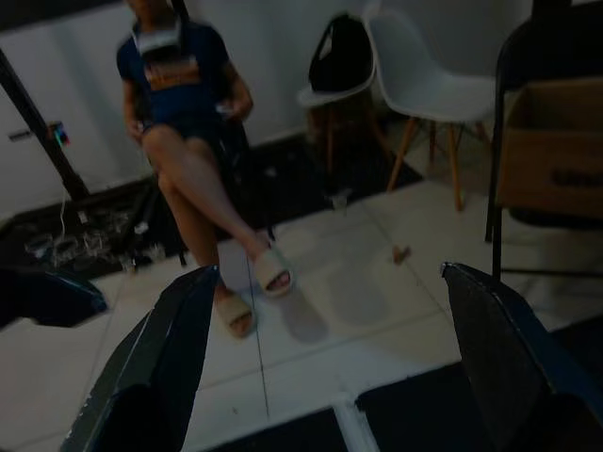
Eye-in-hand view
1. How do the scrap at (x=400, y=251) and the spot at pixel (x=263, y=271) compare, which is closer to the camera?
spot at pixel (x=263, y=271)
